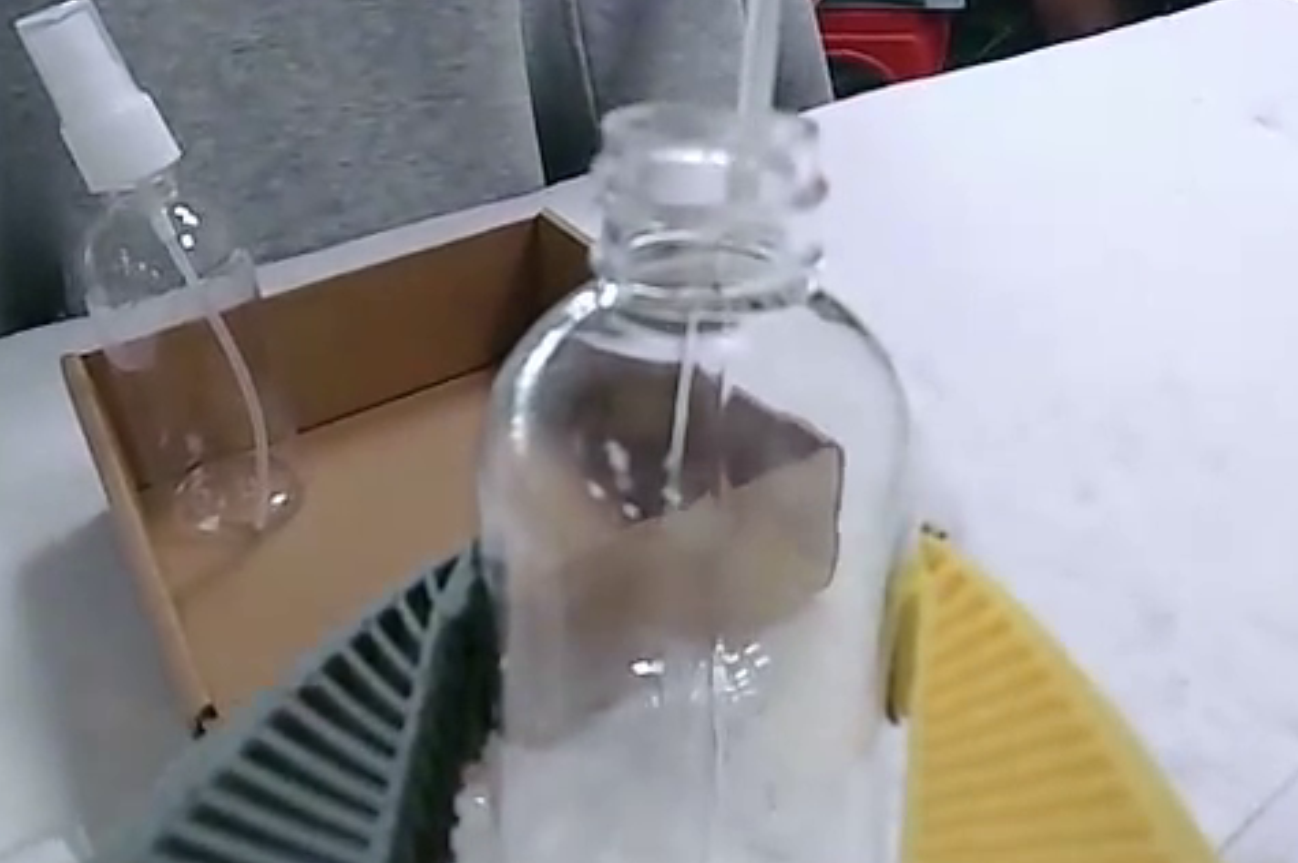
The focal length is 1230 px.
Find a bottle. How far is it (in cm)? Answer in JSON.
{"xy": [692, 479], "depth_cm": 10.6}
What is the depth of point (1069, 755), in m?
0.093
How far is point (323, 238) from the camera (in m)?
0.579
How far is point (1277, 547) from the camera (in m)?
0.356
